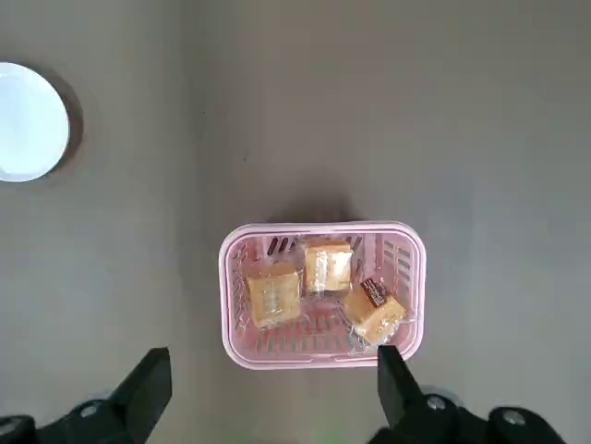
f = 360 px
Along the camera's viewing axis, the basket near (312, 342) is 535 mm out.
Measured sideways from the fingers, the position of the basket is 31 mm to the right.
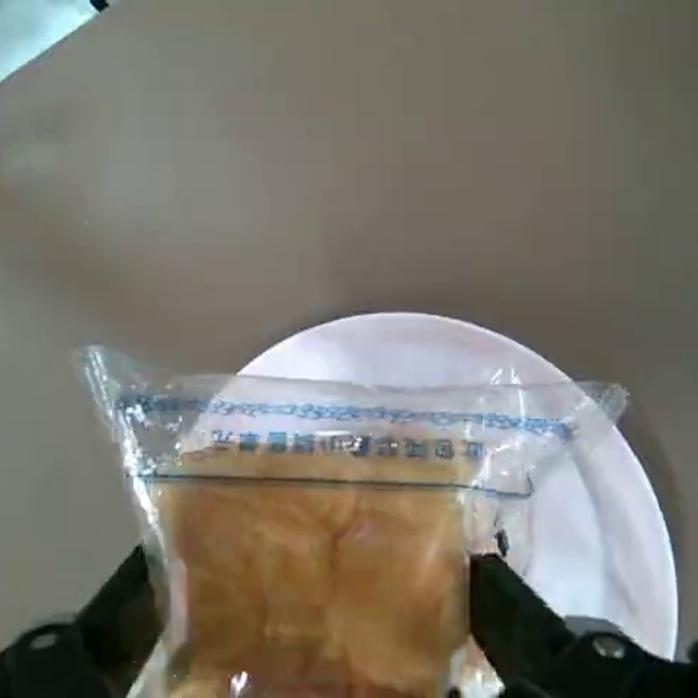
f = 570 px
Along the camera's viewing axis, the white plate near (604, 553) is 185 mm out.
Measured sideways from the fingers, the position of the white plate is 90 mm to the right.
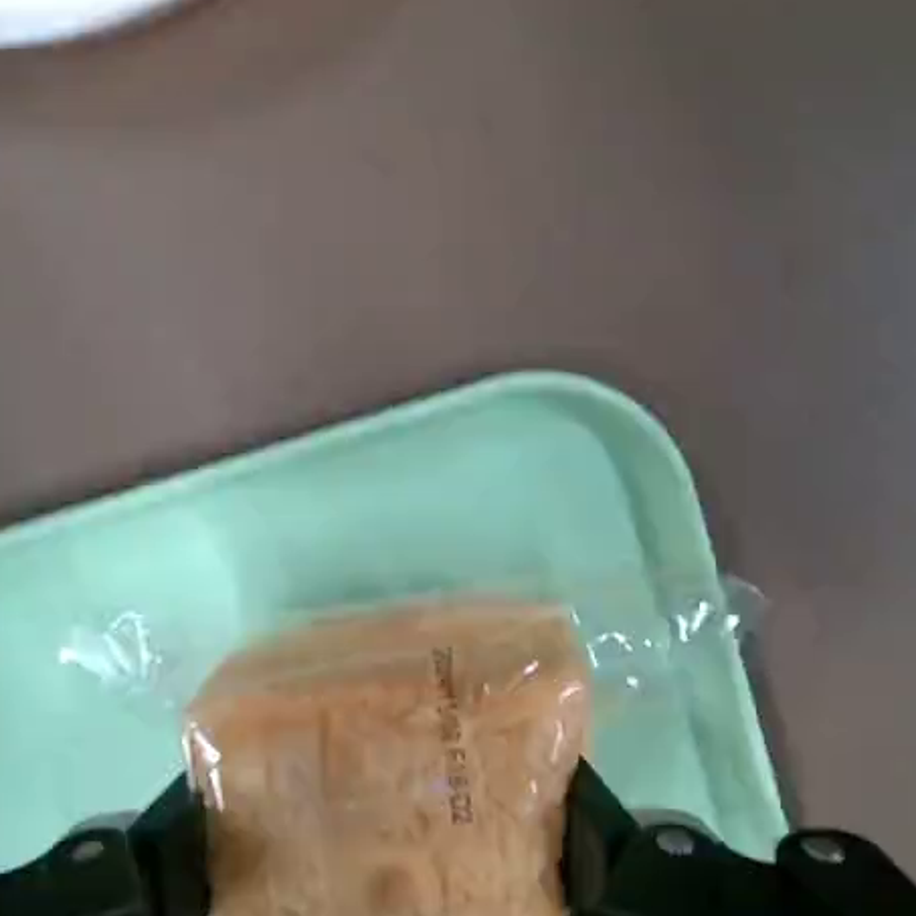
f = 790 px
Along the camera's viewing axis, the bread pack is 135 mm out.
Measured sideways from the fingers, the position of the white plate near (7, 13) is 84 mm to the left.
